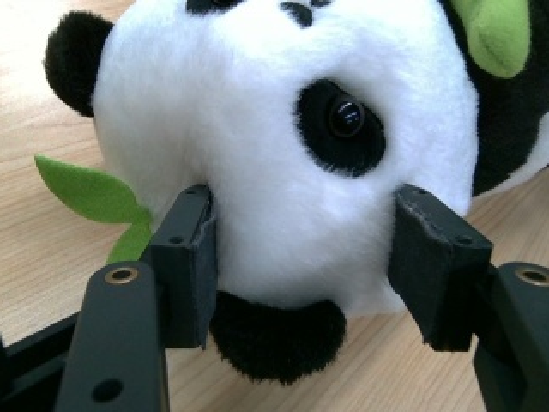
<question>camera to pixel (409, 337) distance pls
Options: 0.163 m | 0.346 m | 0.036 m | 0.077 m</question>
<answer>0.163 m</answer>
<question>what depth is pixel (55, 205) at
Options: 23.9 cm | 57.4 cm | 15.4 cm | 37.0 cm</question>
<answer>15.4 cm</answer>
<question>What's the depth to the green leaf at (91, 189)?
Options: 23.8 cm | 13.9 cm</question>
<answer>13.9 cm</answer>
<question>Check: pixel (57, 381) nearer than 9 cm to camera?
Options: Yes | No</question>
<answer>Yes</answer>
